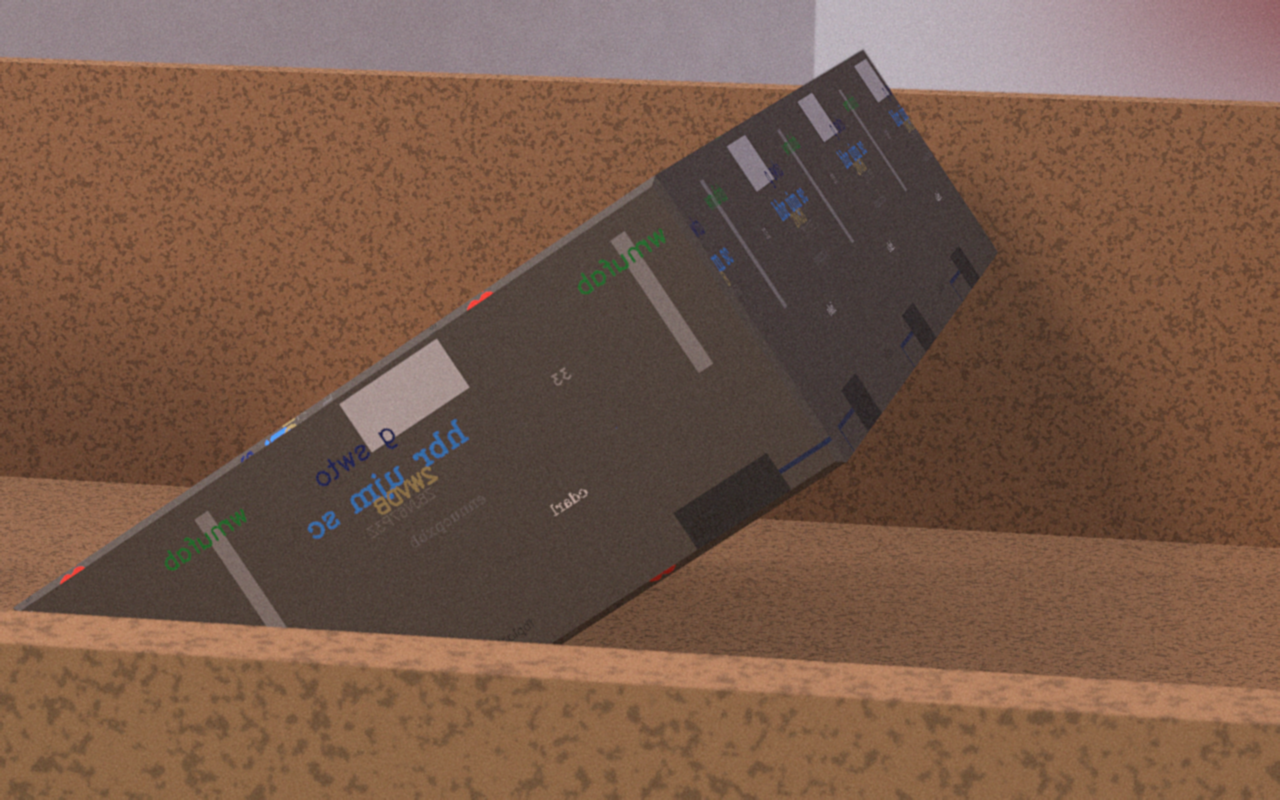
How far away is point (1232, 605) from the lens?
0.575 metres

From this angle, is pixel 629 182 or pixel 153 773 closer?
pixel 153 773

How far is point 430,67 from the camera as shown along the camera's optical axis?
495.2cm

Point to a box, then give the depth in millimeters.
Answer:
[587, 400], 411 millimeters

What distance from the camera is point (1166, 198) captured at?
2.002ft

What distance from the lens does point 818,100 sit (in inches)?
20.33

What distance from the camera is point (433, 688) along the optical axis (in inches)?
9.19

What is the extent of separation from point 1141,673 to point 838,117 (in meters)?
0.089

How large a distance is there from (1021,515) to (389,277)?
0.371ft

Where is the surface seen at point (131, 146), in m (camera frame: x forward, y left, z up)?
(0.641, 0.086, 0.043)

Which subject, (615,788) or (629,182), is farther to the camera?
(629,182)

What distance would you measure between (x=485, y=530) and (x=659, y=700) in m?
0.185

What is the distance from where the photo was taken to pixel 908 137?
0.564m

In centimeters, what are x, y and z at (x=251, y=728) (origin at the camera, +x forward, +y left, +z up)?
(23.6, 2.4, -2.1)

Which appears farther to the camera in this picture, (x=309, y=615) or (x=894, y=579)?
(x=894, y=579)

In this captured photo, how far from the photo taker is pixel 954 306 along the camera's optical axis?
1.696 feet

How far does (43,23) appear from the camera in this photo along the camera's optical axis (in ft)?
14.431
